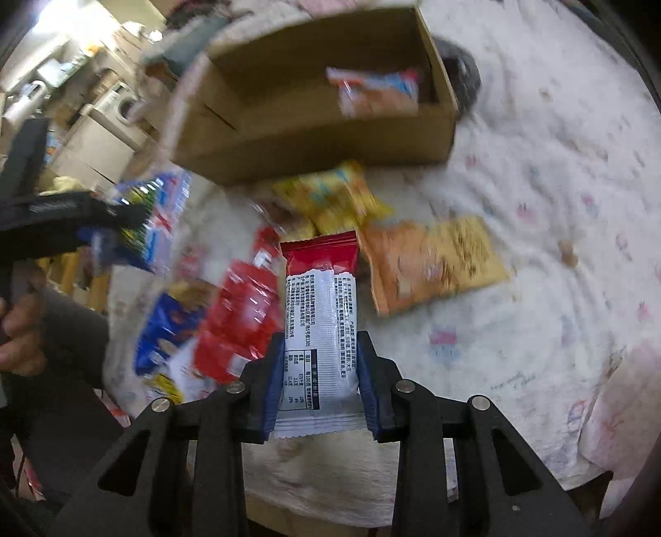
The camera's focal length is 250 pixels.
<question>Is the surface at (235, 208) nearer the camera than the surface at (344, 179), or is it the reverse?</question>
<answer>The surface at (344, 179) is closer to the camera.</answer>
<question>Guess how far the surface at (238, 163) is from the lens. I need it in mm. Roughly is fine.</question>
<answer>It's 258 mm away.</answer>
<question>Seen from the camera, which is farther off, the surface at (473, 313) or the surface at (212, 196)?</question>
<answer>Probably the surface at (212, 196).</answer>
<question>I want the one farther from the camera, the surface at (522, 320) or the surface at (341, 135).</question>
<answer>I think the surface at (341, 135).</answer>
